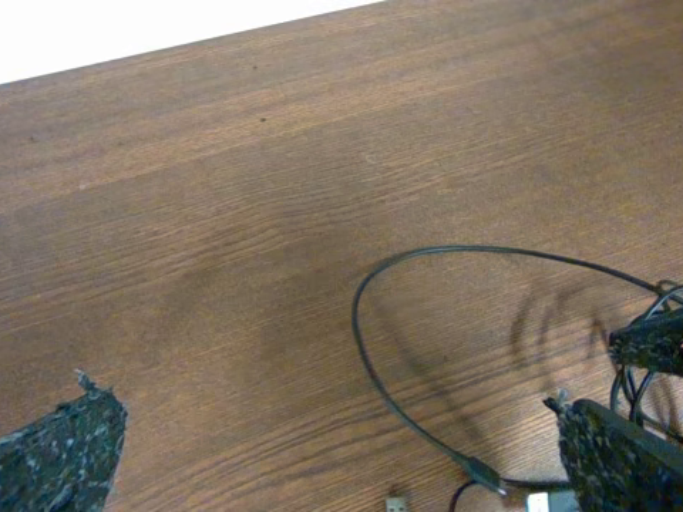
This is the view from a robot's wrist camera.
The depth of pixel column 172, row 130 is 408 mm.
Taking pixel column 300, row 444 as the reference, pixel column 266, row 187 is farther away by 90 mm.
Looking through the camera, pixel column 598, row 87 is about 447 mm away.
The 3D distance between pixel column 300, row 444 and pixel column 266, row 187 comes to 201 mm.
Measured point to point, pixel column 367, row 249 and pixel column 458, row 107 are 176 mm apart.
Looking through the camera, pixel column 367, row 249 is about 358 mm away.
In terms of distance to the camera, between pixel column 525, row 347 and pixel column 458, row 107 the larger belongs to pixel column 458, row 107.
